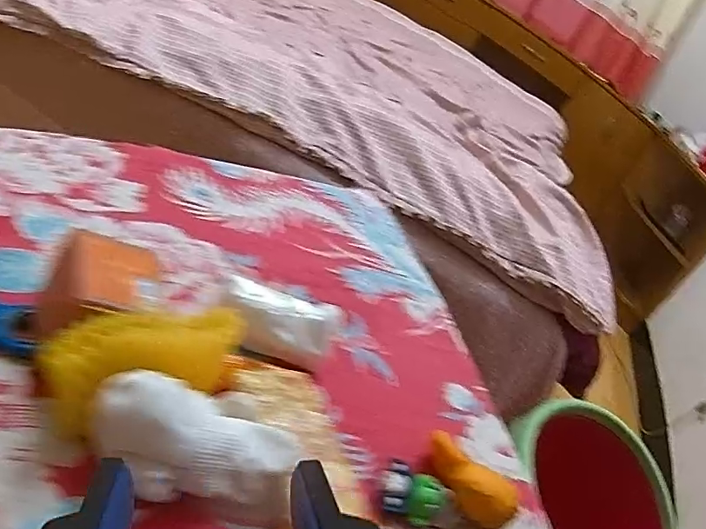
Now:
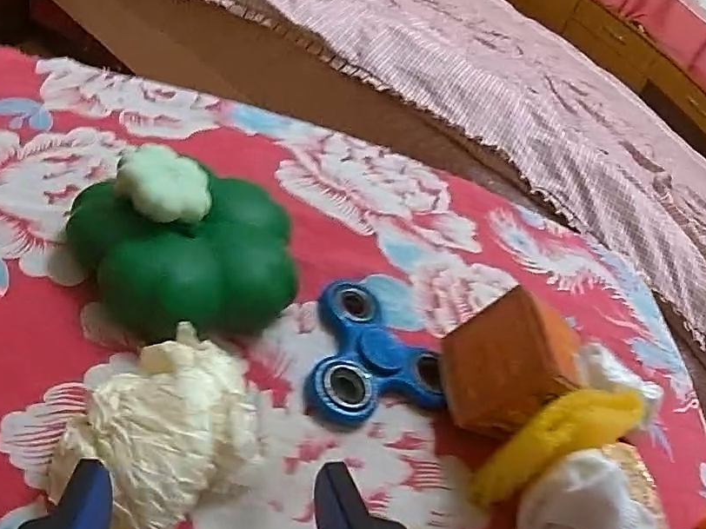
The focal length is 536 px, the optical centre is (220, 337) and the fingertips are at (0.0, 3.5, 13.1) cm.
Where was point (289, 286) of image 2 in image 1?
out of view
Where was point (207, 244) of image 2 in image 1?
out of view
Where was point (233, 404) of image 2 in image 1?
out of view
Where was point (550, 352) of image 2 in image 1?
[80, 282]
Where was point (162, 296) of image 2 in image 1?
out of view
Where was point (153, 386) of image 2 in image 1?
out of view
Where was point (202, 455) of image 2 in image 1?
out of view
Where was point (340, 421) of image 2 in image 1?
out of view
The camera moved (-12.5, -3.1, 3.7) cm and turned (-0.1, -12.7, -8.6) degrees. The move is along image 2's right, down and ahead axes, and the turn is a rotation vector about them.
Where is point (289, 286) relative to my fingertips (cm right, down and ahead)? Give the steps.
In image 1: out of view, so can't triangulate
Estimated depth ≈ 20.9 cm
Right of the camera = (x - centre x) * depth / focal length = (289 - 220) * 20.9 / 536 = 2.7 cm
Down from the camera = (y - centre y) * depth / focal length = (286 - 337) * 20.9 / 536 = -2.0 cm
From the fingertips = (right, down, depth) - fingertips = (2.7, -2.0, 20.9) - (0.0, 3.5, 13.1) = (2.7, -5.5, 7.8) cm
Is that point where the fingertips would close? no
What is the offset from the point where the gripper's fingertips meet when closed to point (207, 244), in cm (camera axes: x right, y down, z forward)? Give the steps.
In image 1: out of view, so can't triangulate
Estimated depth ≈ 20.0 cm
Right of the camera = (x - centre x) * depth / focal length = (207 - 220) * 20.0 / 536 = -0.5 cm
Down from the camera = (y - centre y) * depth / focal length = (244 - 337) * 20.0 / 536 = -3.5 cm
From the fingertips = (right, down, depth) - fingertips = (-0.5, -3.5, 20.0) - (0.0, 3.5, 13.1) = (-0.5, -7.0, 6.9) cm
Is that point where the fingertips would close? no
